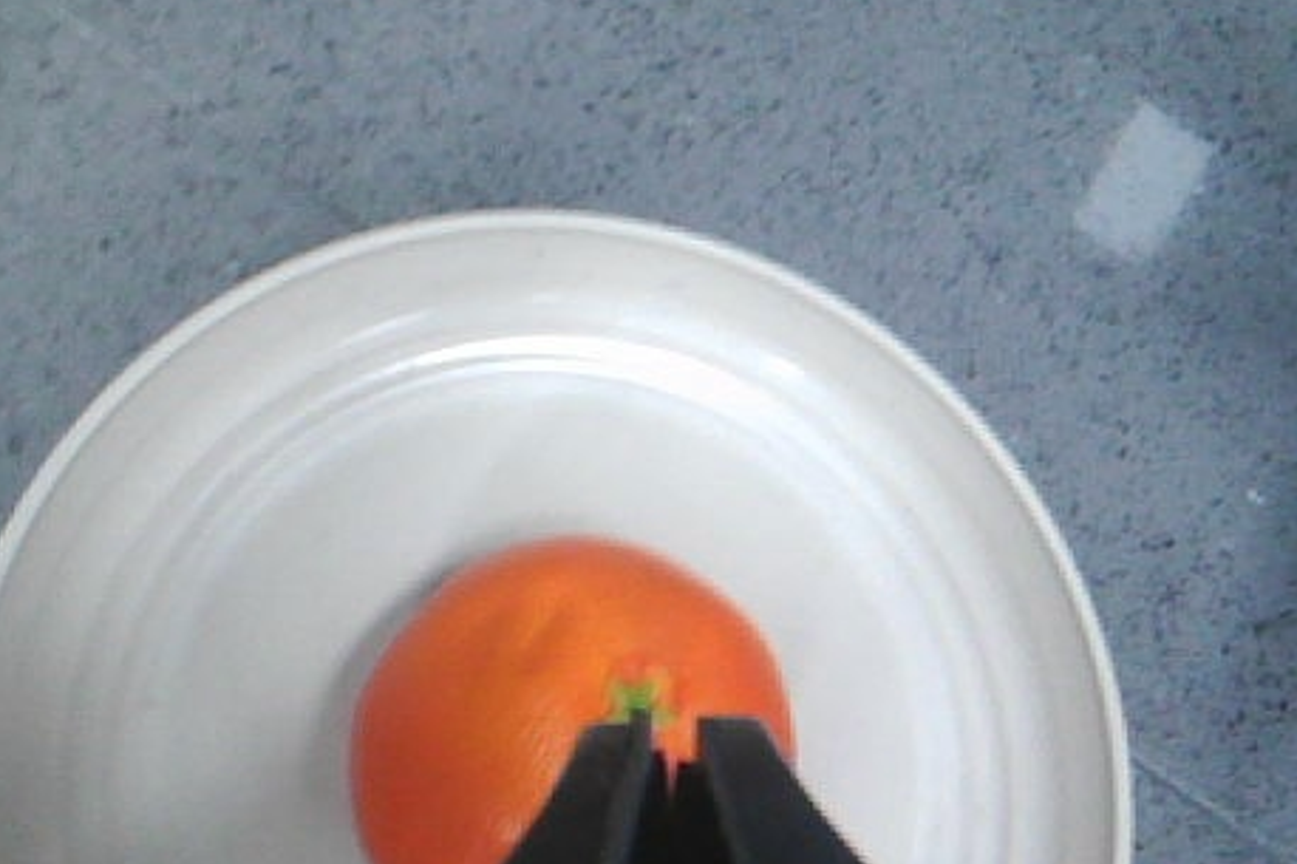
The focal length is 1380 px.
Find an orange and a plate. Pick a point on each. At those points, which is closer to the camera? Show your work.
Orange: at (550, 638), depth ~ 21.0 cm
Plate: at (426, 395), depth ~ 27.1 cm
Compare the depths: 21.0 < 27.1
Closer to the camera: orange
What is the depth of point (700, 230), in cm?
30.5
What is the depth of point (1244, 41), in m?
0.360
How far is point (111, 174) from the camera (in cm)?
27.6
